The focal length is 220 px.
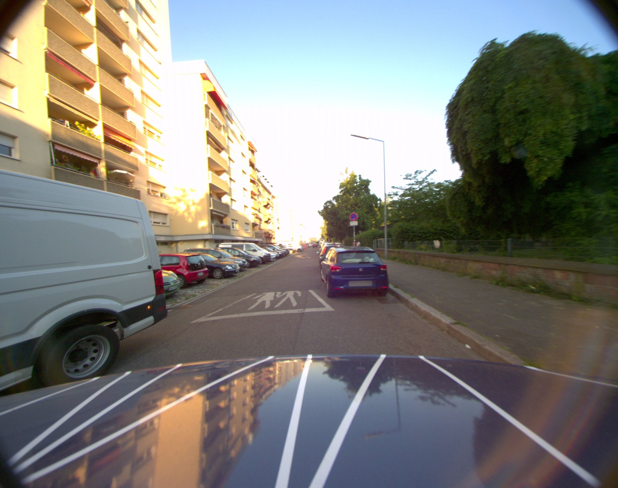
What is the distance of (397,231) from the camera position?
48.5ft

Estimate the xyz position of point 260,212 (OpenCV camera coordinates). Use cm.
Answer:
(-980, -665, 4289)

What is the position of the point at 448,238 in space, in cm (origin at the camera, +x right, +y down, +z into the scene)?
(906, -54, 1426)

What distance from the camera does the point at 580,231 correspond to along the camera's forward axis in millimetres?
5364

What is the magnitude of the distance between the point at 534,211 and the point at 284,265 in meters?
15.4

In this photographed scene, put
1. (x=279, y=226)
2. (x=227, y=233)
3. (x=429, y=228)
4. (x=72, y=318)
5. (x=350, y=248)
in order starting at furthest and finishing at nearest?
1. (x=279, y=226)
2. (x=350, y=248)
3. (x=227, y=233)
4. (x=429, y=228)
5. (x=72, y=318)

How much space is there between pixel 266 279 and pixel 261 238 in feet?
95.5

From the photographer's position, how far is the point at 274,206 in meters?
52.5

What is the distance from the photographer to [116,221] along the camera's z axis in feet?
10.8

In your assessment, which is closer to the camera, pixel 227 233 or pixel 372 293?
pixel 372 293

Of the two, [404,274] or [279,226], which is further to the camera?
[279,226]

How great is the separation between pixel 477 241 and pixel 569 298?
11.8 meters

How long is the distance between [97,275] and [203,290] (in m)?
7.02

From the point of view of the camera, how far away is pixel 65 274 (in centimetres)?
261

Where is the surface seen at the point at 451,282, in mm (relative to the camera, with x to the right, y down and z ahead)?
(4696, 1212, 7228)

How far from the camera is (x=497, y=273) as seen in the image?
236 inches

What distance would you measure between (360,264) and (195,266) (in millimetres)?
7344

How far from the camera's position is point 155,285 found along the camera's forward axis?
3682 millimetres

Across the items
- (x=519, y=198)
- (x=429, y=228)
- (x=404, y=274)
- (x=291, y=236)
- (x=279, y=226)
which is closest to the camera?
(x=519, y=198)

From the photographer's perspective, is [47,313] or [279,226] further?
[279,226]

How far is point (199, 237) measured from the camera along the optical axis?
21.6m

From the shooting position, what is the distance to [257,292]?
8.17 meters

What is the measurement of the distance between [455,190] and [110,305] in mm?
9041
